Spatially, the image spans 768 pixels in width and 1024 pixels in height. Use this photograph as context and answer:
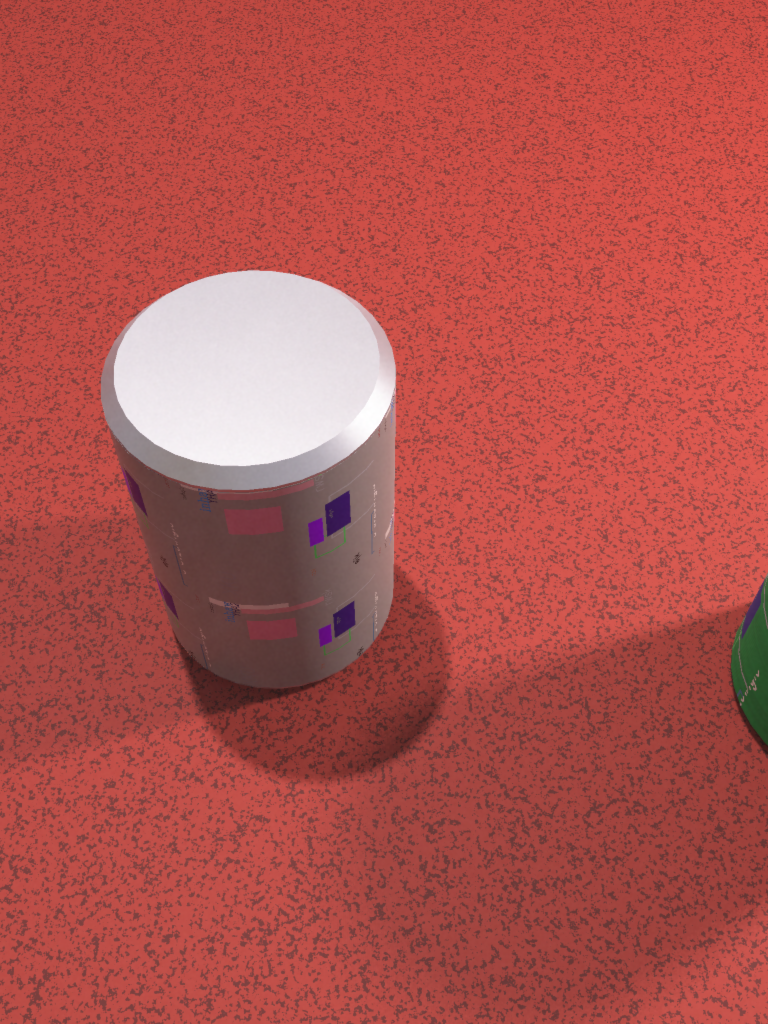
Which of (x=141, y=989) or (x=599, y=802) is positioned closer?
(x=141, y=989)

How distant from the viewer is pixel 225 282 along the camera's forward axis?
292 mm

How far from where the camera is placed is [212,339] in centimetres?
28.0

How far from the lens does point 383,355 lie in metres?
0.278

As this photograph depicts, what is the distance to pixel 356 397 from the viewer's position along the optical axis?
0.269 m

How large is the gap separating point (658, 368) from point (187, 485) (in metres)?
0.228

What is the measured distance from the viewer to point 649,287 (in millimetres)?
449

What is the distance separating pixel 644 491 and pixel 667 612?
1.93 inches

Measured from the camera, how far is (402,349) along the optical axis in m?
0.429

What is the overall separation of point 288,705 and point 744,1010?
0.152m

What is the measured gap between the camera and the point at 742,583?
36.7 cm

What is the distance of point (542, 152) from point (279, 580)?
29.4cm

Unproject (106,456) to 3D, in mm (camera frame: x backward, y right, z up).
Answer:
(-399, -100, 20)

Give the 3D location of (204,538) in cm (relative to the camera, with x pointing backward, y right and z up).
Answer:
(-27.6, -4.5, -0.7)

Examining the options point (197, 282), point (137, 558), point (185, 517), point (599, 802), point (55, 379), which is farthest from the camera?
point (55, 379)

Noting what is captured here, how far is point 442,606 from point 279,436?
120 mm

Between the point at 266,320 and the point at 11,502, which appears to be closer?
the point at 266,320

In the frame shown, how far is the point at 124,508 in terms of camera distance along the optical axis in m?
0.385

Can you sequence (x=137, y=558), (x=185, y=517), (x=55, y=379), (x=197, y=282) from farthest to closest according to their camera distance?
(x=55, y=379) > (x=137, y=558) > (x=197, y=282) > (x=185, y=517)

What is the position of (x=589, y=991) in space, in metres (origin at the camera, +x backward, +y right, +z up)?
(-0.293, 0.054, -0.127)

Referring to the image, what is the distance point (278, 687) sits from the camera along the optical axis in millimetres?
340

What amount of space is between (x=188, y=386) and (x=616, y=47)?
0.379m
